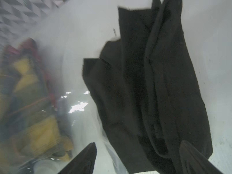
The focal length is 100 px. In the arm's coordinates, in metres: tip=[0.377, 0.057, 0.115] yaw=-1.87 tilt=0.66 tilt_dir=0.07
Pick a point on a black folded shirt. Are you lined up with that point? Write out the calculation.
Black folded shirt: pixel (151, 75)
Where the gripper would land if it went straight down: (141, 123)
Offset right in the image: about 0.021 m
Offset up in the image: about 0.075 m
Image right, in the arm's axes = (cos(yaw), sin(yaw)) = (cos(-1.87), sin(-1.87)) = (-0.295, -0.956)
Image up, in the arm's axes = (-sin(yaw), cos(yaw)) = (0.956, -0.295)
Move = offset right * image right + offset up * image up = 0.021 * (-0.295, -0.956) + 0.075 * (0.956, -0.295) = (0.066, -0.042) m
Target = tip + move = (0.377, 0.057) + (0.066, -0.042) = (0.443, 0.015) m
Length of the move = sqrt(0.066^2 + (-0.042)^2) = 0.078 m
Lined up (within 0.02 m)? 0.078 >= 0.02, so no
